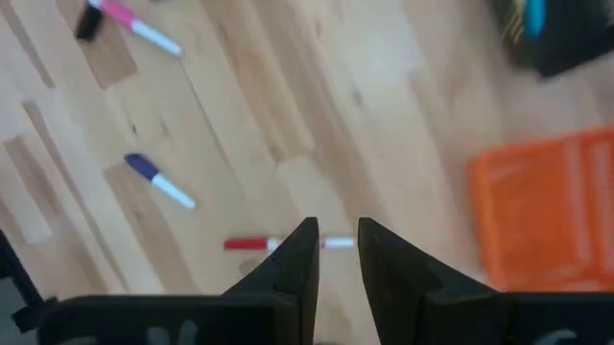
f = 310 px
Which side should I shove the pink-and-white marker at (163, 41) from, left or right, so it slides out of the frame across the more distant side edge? left
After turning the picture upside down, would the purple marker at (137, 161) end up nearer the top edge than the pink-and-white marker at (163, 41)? yes
